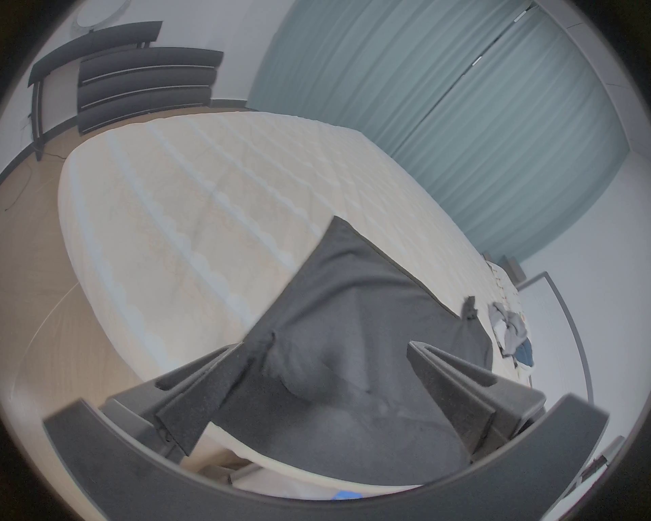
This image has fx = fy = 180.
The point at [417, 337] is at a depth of 24 centimetres.
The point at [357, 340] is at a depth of 19 centimetres.
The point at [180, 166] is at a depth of 19 centimetres.
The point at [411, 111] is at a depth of 102 centimetres.
